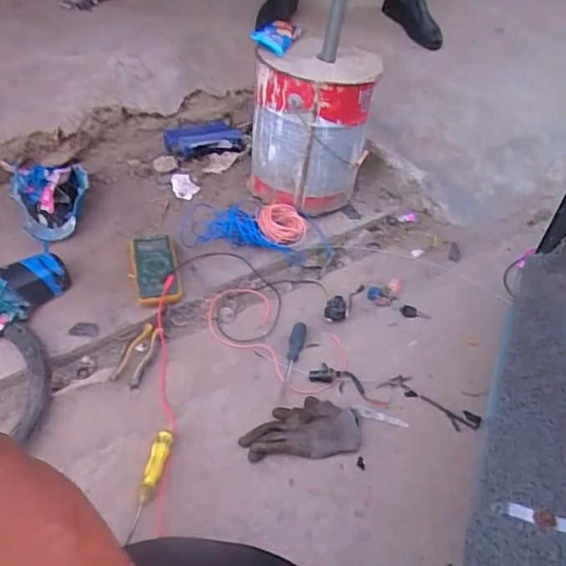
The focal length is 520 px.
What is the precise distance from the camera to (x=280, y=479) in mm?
841

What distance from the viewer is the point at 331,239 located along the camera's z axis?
4.455 feet

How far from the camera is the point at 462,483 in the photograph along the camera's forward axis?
33.32 inches

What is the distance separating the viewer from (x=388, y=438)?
2.989 ft

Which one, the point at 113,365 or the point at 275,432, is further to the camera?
the point at 113,365

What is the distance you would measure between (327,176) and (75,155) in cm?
71.8

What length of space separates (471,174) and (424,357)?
0.650 meters

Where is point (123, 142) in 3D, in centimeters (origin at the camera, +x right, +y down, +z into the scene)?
(-47.5, -41.8, 155.3)

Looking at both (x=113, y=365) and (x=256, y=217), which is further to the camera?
(x=256, y=217)

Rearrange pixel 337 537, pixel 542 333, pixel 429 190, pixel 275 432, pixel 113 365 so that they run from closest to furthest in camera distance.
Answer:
pixel 542 333 → pixel 337 537 → pixel 275 432 → pixel 113 365 → pixel 429 190

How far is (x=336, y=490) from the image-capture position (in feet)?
2.729

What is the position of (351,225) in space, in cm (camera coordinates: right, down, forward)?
(17.8, -14.9, 136.4)

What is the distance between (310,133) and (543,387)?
31.33 inches

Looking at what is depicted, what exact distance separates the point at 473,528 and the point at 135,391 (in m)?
0.677

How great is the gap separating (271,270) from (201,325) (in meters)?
0.235

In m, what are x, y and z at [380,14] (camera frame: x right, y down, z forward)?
(0.404, -1.114, 2.168)

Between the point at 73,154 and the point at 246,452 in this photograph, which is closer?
the point at 246,452

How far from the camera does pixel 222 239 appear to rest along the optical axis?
1.255 metres

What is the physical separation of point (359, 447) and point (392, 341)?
25.8cm

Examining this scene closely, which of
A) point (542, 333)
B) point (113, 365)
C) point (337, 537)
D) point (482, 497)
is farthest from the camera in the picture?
point (113, 365)

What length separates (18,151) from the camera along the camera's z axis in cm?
134.0

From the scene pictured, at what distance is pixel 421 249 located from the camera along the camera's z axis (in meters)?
1.318

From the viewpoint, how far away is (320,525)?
0.794 meters
